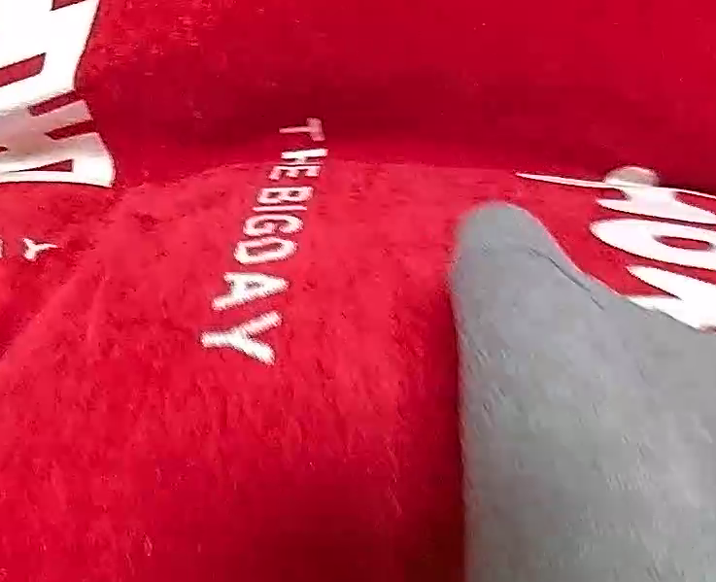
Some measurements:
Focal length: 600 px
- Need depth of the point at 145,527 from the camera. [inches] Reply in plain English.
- The camera sees the point at 145,527 at a depth of 7.0 in.
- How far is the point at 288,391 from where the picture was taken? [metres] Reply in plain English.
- From the viewpoint of this photo, the point at 288,391 is 0.226 m away.
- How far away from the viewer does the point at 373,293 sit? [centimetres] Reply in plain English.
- The distance between the lens and the point at 373,293 is 28.2 cm.
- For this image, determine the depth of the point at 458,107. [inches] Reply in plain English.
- From where the picture was taken, the point at 458,107 is about 16.4 in away.
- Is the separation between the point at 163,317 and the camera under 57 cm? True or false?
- true
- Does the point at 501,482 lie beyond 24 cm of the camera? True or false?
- false
